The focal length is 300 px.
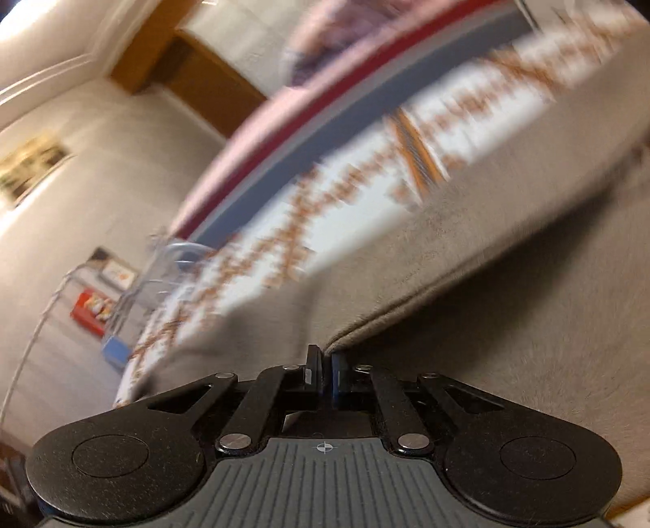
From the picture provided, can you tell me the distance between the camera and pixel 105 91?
103.12 inches

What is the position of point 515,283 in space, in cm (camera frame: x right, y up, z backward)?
(11.0, -0.2, -15.3)

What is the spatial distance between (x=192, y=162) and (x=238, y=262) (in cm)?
366.8

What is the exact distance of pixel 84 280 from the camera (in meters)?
1.884

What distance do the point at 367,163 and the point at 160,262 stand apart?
2.215ft

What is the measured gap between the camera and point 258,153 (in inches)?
42.54

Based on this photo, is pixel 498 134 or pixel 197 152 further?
pixel 197 152

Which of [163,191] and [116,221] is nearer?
[116,221]

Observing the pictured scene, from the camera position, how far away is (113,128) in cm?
260.9

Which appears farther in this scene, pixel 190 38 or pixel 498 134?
pixel 190 38

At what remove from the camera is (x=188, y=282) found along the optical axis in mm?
733

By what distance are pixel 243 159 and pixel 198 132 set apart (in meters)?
3.531

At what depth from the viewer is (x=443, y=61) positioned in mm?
729

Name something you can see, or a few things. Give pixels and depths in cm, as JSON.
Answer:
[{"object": "red box", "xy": [92, 311], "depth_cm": 178.8}, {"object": "bedspread", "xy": [366, 179], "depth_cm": 36.3}, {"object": "pants", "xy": [488, 284], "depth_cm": 15.4}]

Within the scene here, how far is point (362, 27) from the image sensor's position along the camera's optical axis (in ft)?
2.707

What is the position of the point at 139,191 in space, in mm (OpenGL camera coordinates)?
(-1986, 950, -2672)

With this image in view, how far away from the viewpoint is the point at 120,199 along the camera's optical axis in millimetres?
2449

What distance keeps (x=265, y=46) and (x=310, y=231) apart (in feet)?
12.120
